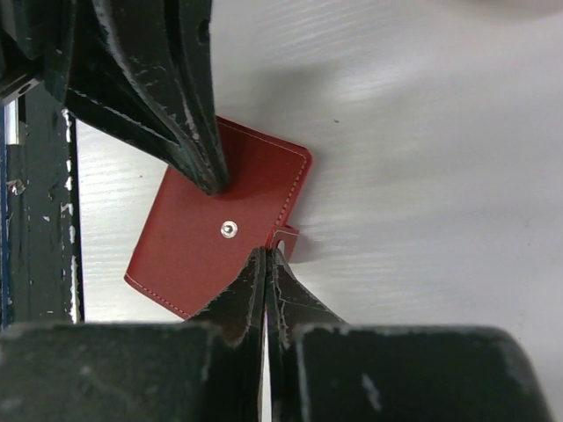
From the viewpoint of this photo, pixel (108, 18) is 3.7in away.
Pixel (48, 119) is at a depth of 10.1in.
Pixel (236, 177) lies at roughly 7.7in from the camera.
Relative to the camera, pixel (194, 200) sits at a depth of 7.9in.
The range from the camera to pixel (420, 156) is 7.3in.
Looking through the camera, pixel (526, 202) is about 6.7in away.
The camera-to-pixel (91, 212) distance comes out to 9.5in.
